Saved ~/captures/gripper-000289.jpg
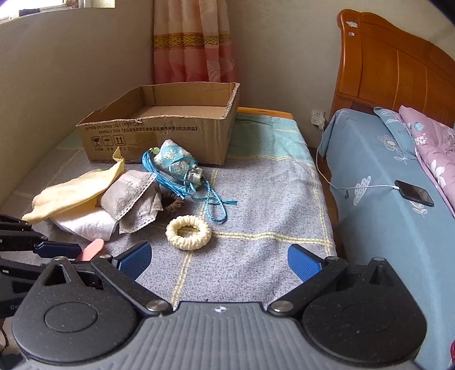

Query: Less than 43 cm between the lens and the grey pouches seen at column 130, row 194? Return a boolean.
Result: True
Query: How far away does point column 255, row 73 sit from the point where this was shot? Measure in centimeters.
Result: 108.2 cm.
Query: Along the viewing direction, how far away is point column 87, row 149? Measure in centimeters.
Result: 31.2 cm.
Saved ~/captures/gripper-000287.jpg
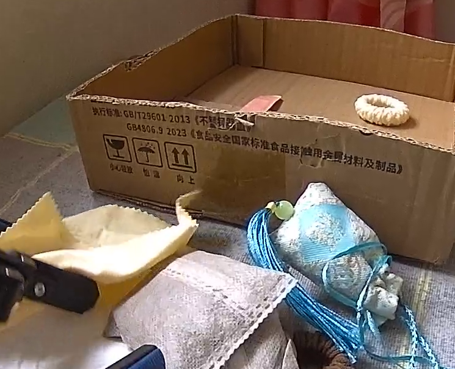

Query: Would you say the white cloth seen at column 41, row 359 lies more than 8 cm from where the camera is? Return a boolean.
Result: True
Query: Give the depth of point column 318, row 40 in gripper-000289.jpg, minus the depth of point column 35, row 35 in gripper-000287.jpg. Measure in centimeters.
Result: 41.1 cm.
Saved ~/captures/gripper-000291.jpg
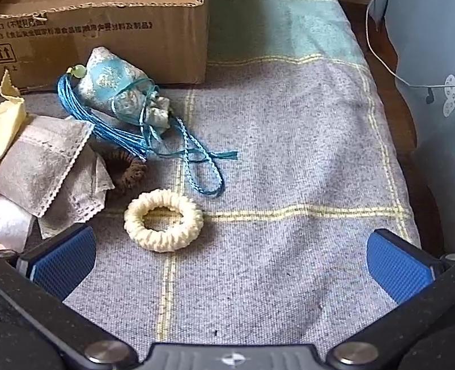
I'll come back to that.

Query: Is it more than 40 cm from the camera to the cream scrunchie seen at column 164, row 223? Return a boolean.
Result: False
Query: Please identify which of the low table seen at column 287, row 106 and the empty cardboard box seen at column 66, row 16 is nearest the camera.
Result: The empty cardboard box.
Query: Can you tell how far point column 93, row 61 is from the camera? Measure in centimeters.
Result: 28.5 cm.
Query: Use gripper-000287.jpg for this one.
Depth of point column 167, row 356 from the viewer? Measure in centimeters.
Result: 16.9 cm.
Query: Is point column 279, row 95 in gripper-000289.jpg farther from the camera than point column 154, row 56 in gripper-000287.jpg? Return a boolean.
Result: True
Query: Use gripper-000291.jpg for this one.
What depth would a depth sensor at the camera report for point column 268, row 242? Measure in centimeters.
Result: 25.3 cm.
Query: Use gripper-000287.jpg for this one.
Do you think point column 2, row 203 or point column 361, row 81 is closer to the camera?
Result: Point column 2, row 203.
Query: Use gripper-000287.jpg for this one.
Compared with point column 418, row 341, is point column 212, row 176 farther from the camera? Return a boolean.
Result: True
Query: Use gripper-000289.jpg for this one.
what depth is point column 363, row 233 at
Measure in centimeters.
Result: 57.3 cm.
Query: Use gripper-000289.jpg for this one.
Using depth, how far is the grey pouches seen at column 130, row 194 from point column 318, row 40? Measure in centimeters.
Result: 128.4 cm.
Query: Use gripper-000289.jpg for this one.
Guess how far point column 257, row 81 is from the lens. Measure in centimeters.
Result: 111.1 cm.
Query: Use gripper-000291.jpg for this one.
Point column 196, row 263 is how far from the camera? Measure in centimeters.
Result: 24.7 cm.
